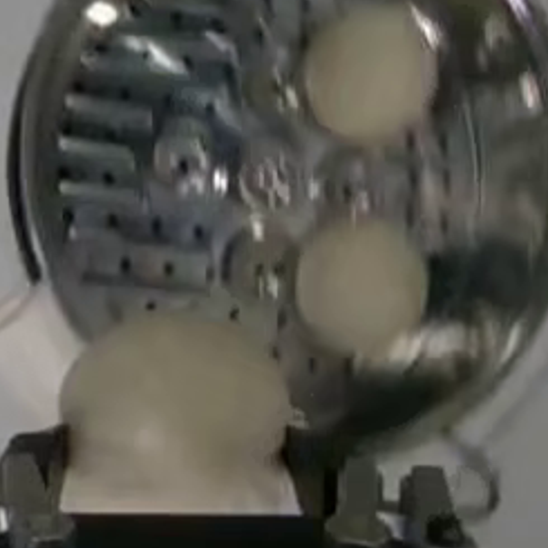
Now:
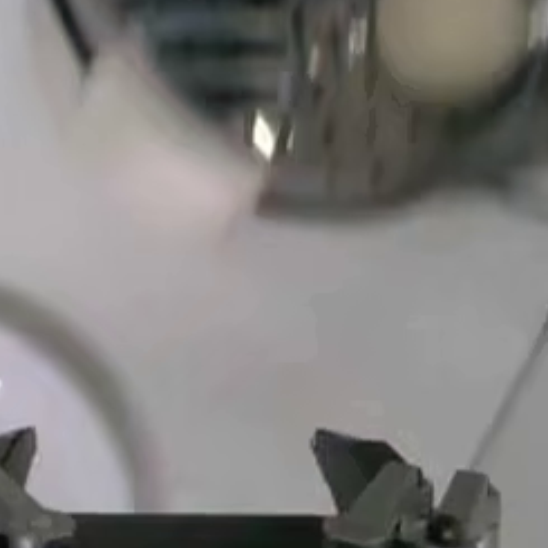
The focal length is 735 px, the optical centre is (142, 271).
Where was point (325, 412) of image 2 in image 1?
out of view
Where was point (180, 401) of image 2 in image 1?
hidden
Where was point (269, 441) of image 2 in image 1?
out of view
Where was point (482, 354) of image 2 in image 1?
hidden
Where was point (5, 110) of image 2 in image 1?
out of view
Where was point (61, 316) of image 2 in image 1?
out of view
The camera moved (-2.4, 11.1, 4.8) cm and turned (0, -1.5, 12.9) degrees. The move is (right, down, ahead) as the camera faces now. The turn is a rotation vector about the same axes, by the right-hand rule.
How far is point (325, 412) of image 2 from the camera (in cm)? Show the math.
Same point in image 1: out of view, so can't triangulate
Depth by eye: about 51.4 cm
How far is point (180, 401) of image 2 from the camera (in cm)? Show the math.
Same point in image 1: hidden, so can't triangulate
Depth by eye: about 49.2 cm
